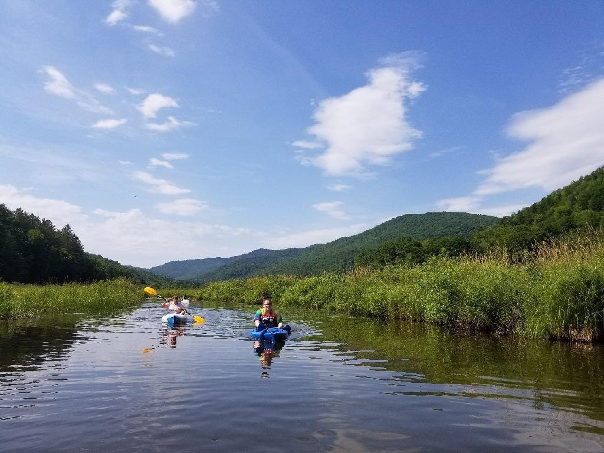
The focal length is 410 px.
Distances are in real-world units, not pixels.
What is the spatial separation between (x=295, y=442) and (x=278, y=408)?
4.42 feet

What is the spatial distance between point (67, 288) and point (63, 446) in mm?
22062

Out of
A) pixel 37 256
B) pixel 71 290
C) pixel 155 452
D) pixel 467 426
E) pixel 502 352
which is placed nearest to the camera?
pixel 155 452

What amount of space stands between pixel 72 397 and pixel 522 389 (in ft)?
24.1

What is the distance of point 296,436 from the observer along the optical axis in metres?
4.74

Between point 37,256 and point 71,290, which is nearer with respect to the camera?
point 71,290

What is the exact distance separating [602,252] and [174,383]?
44.3ft

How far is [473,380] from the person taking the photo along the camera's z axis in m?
7.62

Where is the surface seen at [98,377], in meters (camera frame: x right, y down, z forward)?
(-3.82, 2.84, 7.71)

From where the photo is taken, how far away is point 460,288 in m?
14.8

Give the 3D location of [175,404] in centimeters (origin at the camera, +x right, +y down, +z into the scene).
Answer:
(-186, 261, 603)

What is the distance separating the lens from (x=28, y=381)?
720 cm

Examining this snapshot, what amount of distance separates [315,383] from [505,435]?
332 centimetres

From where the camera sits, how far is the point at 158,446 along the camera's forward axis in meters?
4.40

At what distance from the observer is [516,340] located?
40.7ft

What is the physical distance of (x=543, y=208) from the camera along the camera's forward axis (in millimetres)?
77625

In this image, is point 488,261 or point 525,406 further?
point 488,261

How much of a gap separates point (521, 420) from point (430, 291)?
1071 cm

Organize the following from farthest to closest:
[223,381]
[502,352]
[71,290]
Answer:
[71,290]
[502,352]
[223,381]

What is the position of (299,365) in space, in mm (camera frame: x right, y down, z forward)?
(-46, 3095, 9148)

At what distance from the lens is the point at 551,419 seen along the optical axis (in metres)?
5.41

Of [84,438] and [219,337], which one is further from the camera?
[219,337]

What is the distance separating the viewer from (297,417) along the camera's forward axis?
5.45 metres
